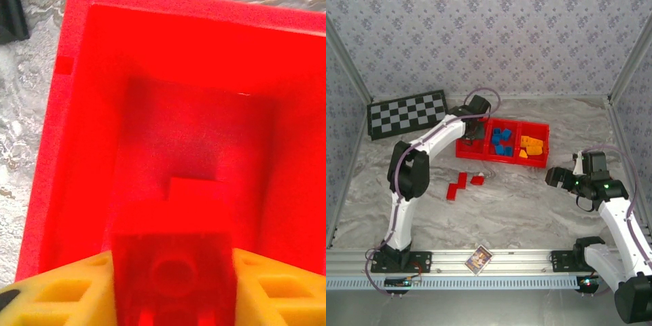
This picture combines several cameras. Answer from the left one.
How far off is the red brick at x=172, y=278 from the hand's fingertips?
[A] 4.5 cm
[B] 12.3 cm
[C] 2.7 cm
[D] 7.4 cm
C
